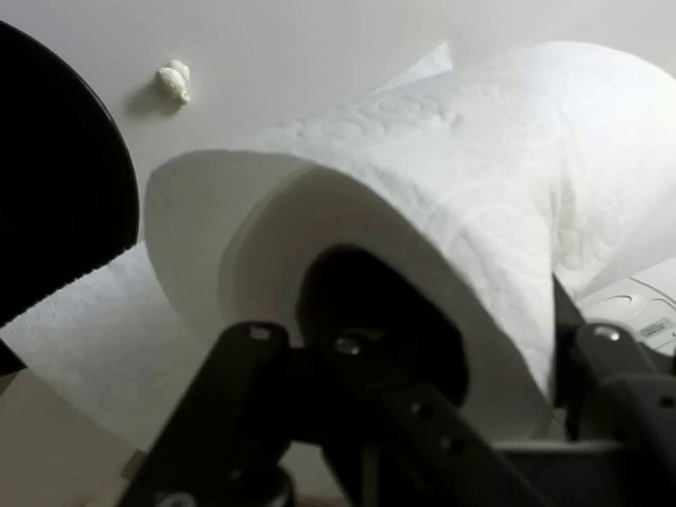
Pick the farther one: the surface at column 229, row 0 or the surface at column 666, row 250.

the surface at column 666, row 250

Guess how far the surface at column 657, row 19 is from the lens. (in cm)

approx. 38.1 cm

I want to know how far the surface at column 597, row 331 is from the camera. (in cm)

approx. 12.5 cm

